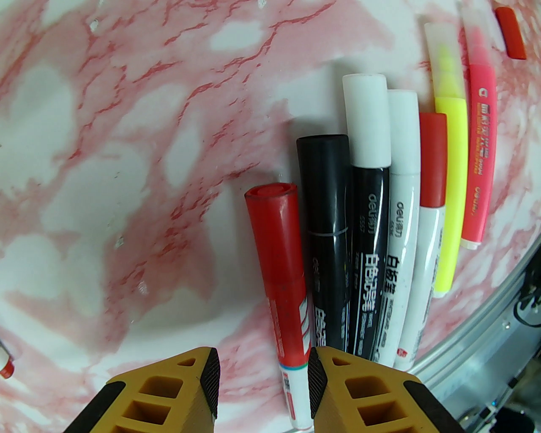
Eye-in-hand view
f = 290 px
- Euclidean the yellow highlighter at column 449, row 168–the white cap at column 367, row 123 (meters): 0.05
- camera range to the red cap at column 433, row 159 (meters): 0.09
- depth to the yellow highlighter at column 449, row 168 (meters): 0.10
- the white cap at column 367, row 123 observed depth (meters): 0.08
- the spot at pixel column 337, row 143 or the pink highlighter at column 480, row 168 in front: spot at pixel column 337, row 143
- the red marker at column 278, row 271 z distance from camera (meters): 0.09
- est. distance the pink highlighter at column 480, row 168 to the red marker at column 278, row 271 (meters): 0.11
- point-to-point distance the spot at pixel column 337, row 143–the red cap at column 433, row 159 (meters): 0.04
